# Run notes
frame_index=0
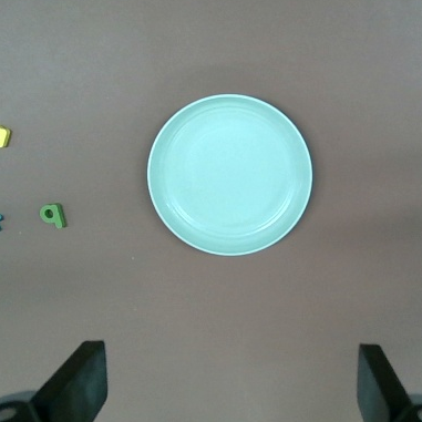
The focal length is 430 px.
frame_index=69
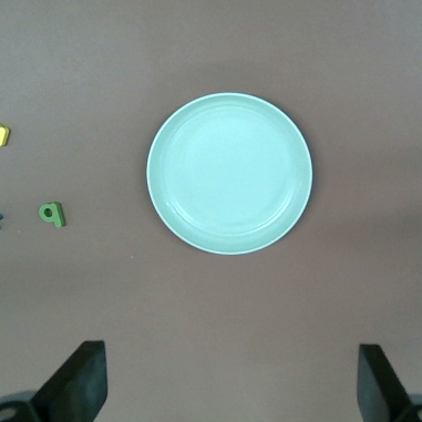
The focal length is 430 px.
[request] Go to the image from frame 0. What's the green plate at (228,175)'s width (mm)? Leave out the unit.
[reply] 201
